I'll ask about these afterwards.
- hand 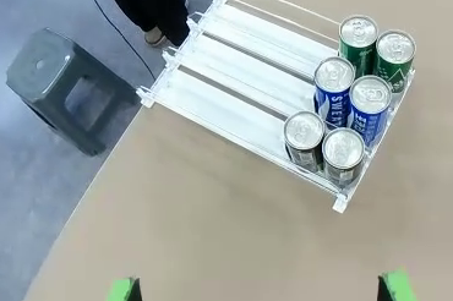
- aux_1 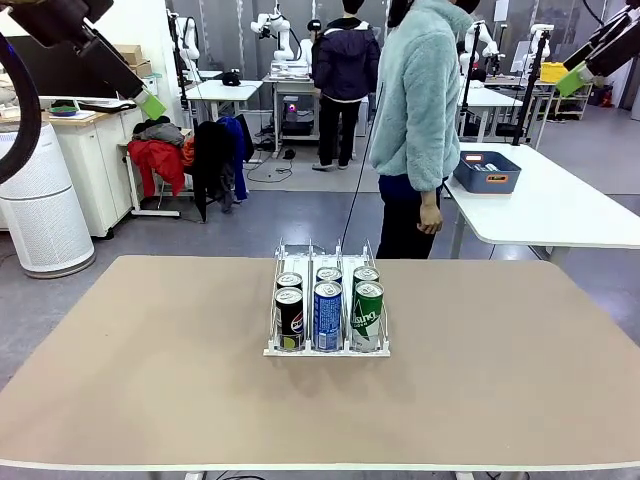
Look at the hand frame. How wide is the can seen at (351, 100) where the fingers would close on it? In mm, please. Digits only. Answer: 44
